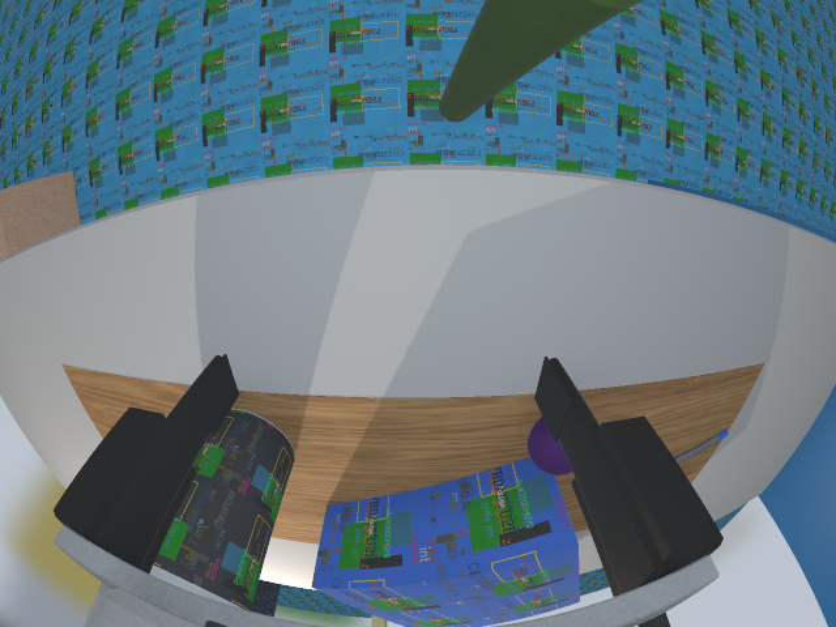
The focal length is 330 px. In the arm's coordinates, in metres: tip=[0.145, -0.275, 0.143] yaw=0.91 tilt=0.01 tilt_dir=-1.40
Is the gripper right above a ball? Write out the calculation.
Ball: at (546, 451)
Going straight down, the gripper lands at: (390, 307)
Offset right in the picture ≈ 0.084 m
Offset up in the picture ≈ -0.071 m
Picture right, in the arm's axes = (cos(yaw), sin(yaw)) = (cos(0.91), sin(0.91)) = (0.614, 0.790)
Picture up, in the arm's axes = (-sin(yaw), cos(yaw)) = (-0.790, 0.614)
Move = offset right × picture right + offset up × picture up = 0.084 × (0.614, 0.790) + (-0.071) × (-0.790, 0.614) = (0.108, 0.023) m
New position = tip + move = (0.145, -0.275) + (0.108, 0.023) = (0.253, -0.252) m
Distance to move = √(0.108² + 0.023²) = 0.110 m
Lined up (within 0.02 m)? 0.110 ≥ 0.02, so no
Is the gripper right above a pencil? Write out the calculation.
Pencil: at (702, 446)
Going straight down, the gripper lands at: (390, 307)
Offset right in the picture ≈ 0.291 m
Offset up in the picture ≈ -0.142 m
Picture right, in the arm's axes = (cos(yaw), sin(yaw)) = (cos(0.91), sin(0.91)) = (0.614, 0.790)
Picture up, in the arm's axes = (-sin(yaw), cos(yaw)) = (-0.790, 0.614)
Move = offset right × picture right + offset up × picture up = 0.291 × (0.614, 0.790) + (-0.142) × (-0.790, 0.614) = (0.291, 0.143) m
New position = tip + move = (0.145, -0.275) + (0.291, 0.143) = (0.436, -0.132) m
Distance to move = √(0.291² + 0.143²) = 0.324 m
Lined up (within 0.02 m)? 0.324 ≥ 0.02, so no
